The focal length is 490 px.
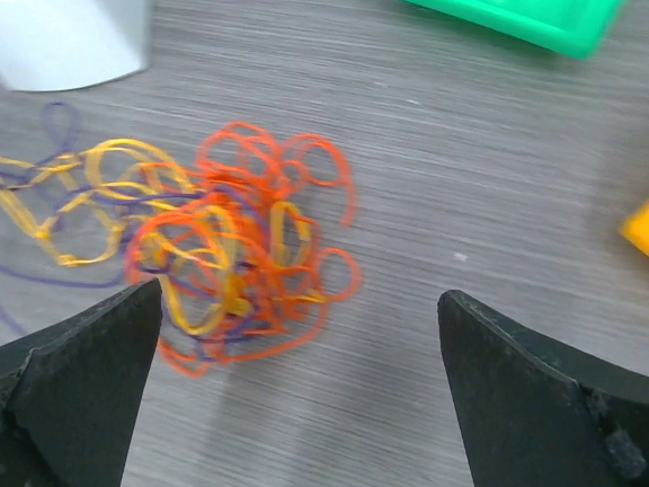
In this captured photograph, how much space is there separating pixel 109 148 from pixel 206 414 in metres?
0.162

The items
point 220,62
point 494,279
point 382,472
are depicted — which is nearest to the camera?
point 382,472

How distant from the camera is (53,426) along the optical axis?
8.6 centimetres

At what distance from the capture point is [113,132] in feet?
0.929

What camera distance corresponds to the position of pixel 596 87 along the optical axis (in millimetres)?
263

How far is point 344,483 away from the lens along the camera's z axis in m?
0.213

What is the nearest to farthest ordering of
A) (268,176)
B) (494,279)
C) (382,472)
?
(382,472) < (494,279) < (268,176)

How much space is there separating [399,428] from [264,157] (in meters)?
0.155

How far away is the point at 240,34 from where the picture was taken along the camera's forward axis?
0.297 metres

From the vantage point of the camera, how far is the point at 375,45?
0.285m

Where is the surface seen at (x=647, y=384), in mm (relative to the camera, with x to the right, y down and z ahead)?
(51, 22, 78)

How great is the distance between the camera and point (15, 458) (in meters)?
0.075

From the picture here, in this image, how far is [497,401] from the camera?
0.106m

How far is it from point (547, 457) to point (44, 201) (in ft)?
0.921

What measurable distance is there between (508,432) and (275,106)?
22.3cm

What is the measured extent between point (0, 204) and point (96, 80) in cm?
9.3

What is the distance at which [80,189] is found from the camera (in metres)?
0.273

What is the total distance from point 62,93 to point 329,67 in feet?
0.549

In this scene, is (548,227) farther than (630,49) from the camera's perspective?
No

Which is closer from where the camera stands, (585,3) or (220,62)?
(585,3)

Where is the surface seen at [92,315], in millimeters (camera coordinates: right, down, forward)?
(-54, 17, 111)

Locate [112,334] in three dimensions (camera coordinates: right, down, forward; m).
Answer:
(-0.050, 0.021, 0.112)

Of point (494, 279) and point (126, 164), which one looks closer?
point (494, 279)
